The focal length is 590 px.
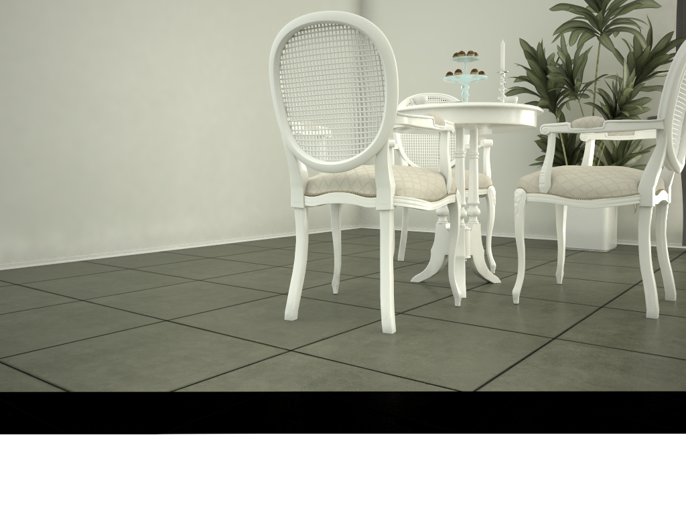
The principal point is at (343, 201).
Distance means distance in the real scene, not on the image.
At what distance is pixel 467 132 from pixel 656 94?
2.29 metres

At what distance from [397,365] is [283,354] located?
1.13 feet

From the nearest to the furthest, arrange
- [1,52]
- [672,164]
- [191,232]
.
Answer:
1. [672,164]
2. [1,52]
3. [191,232]

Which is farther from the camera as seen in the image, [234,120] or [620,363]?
[234,120]

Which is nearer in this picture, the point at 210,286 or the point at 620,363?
the point at 620,363

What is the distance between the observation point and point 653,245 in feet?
14.6

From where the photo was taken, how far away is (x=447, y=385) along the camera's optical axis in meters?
1.49

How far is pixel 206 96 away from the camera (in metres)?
4.50

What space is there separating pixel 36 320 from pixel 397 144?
2245 mm

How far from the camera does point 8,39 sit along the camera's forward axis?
337 cm

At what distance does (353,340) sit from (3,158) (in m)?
2.55

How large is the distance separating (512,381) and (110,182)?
10.3 ft

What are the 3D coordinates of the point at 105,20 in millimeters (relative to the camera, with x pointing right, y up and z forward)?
(-1539, 1172, 3832)

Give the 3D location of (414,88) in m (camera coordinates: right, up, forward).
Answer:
(0.69, 1.09, 5.68)

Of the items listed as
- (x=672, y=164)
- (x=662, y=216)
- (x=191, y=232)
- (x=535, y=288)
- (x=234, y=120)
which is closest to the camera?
(x=672, y=164)

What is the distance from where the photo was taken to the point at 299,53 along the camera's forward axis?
2011 mm

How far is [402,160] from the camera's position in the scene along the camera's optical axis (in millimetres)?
3682

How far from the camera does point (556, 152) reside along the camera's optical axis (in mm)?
4386

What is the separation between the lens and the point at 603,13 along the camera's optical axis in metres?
3.84

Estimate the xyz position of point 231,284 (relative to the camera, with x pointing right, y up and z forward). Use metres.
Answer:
(-0.55, -0.41, 2.90)

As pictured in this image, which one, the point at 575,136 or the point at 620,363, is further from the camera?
the point at 575,136

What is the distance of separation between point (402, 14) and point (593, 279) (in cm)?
358

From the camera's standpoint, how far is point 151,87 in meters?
4.11
